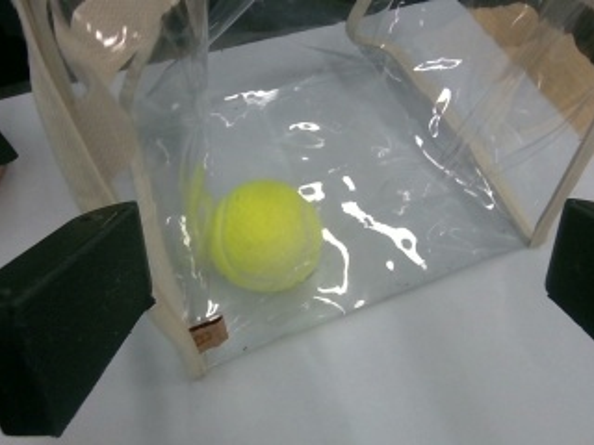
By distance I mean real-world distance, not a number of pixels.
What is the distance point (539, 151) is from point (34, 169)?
0.391 m

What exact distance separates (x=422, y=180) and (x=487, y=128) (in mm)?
79

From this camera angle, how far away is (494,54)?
37.2 centimetres

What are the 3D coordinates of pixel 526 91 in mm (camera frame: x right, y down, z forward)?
(205, -117, 347)

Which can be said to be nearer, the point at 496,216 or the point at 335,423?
the point at 335,423

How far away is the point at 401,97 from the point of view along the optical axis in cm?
34.3

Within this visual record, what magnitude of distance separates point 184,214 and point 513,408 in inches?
9.77

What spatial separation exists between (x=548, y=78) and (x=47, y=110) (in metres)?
0.398

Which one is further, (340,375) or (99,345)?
(340,375)

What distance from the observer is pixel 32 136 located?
12.77 inches

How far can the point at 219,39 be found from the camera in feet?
1.224

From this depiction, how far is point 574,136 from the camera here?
0.321 metres

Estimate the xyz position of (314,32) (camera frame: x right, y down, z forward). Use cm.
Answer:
(1.7, -17.9, 37.9)

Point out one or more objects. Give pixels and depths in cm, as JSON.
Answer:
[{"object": "ball", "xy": [264, 234], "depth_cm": 21.5}, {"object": "small brown tag", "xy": [208, 334], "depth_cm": 20.7}]

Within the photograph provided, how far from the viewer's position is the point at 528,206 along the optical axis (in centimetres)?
28.7

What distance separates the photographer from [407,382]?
0.237m

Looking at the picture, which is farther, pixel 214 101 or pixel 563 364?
pixel 214 101

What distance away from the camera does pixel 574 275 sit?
7.9cm
